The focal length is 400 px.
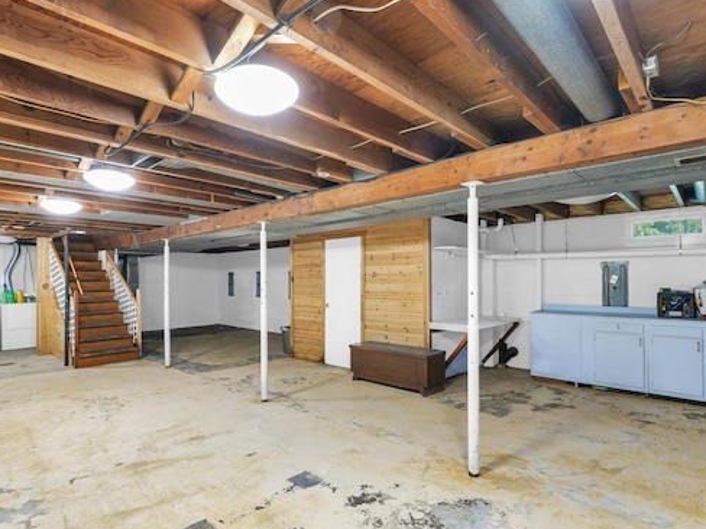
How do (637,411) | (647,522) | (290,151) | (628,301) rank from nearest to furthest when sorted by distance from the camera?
(647,522), (290,151), (637,411), (628,301)

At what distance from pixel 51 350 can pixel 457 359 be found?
719 cm

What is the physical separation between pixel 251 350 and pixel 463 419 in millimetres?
4727

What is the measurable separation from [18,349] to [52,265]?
205 centimetres

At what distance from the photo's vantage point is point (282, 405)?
426 centimetres

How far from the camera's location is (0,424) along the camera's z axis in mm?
3587

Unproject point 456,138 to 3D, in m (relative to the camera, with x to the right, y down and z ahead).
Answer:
(0.70, -0.86, 2.86)

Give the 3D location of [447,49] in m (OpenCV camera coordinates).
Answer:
(0.43, -0.98, 1.93)

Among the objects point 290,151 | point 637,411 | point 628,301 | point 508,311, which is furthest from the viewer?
point 508,311

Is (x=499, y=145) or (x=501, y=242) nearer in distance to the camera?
(x=499, y=145)

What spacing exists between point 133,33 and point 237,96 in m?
0.43

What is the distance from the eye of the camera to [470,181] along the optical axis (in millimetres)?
2910

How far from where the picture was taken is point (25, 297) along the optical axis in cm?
801

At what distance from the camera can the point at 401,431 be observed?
11.8 ft

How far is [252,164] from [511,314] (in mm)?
4775

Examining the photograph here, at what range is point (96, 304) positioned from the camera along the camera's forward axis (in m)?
6.92

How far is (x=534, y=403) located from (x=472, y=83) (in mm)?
3614

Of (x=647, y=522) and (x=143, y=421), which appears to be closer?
(x=647, y=522)

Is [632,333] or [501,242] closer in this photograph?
[632,333]

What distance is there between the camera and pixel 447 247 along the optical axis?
5.50 metres

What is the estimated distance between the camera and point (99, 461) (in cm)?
287

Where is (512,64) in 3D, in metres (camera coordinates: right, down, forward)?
(0.72, -0.91, 1.93)

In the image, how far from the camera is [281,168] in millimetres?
3682
